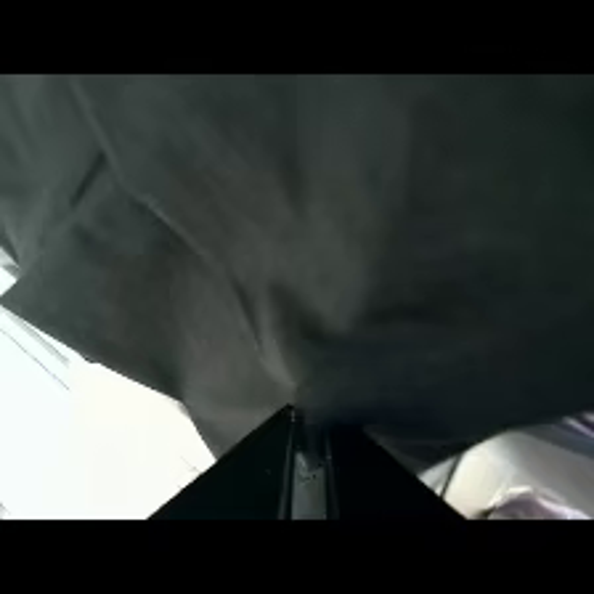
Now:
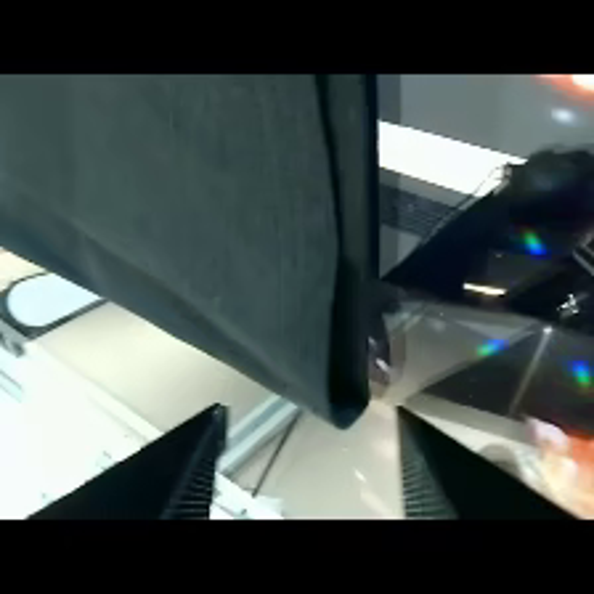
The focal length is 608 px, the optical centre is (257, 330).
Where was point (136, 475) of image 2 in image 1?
on the gripper
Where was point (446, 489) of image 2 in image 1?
on the gripper
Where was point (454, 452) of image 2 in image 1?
on the gripper
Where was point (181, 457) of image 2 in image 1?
on the gripper
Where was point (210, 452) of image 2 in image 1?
on the gripper
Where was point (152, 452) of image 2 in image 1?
on the gripper
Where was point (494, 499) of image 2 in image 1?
on the gripper
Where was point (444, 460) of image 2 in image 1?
on the gripper
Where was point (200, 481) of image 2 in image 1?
on the gripper
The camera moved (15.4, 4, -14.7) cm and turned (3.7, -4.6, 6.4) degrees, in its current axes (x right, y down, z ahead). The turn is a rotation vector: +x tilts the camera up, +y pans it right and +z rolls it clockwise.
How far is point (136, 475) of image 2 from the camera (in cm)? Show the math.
In image 1: it moves with the camera, so can't triangulate
Estimated depth ~ 11.9 cm
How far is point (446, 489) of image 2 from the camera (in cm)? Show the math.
In image 1: it moves with the camera, so can't triangulate
Estimated depth ~ 12.0 cm
